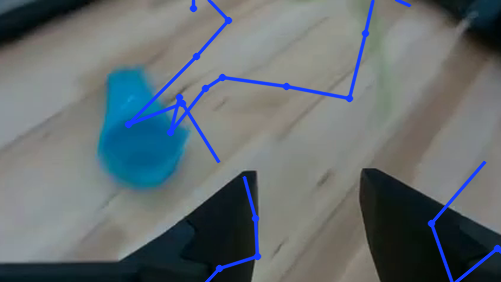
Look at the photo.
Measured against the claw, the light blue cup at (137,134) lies left.
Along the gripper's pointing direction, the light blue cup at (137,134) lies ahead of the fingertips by 19cm.
